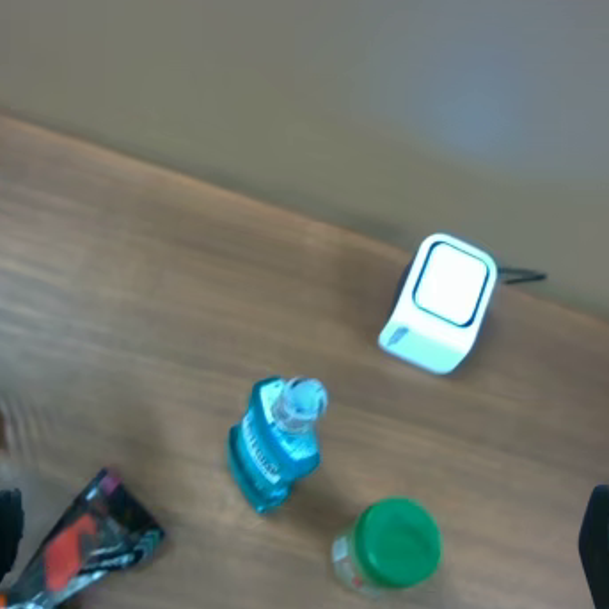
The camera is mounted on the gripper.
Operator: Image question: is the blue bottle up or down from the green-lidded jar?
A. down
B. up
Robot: B.
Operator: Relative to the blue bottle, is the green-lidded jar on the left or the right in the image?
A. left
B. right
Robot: B.
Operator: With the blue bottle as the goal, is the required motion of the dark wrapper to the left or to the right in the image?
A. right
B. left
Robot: A.
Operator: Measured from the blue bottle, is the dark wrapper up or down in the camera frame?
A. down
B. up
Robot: A.
